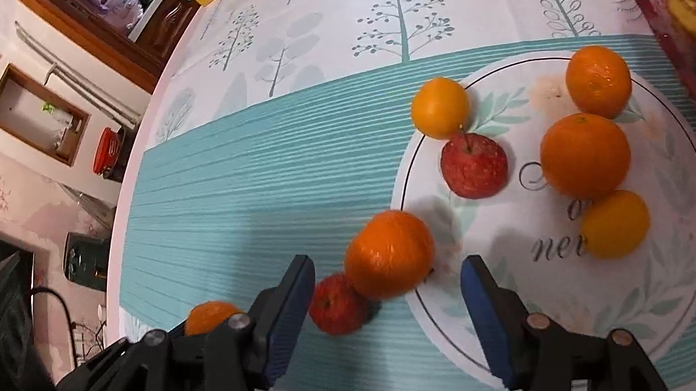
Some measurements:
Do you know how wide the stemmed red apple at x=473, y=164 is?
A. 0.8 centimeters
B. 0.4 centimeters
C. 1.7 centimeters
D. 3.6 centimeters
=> D. 3.6 centimeters
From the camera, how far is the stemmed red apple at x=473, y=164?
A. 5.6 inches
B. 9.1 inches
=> A. 5.6 inches
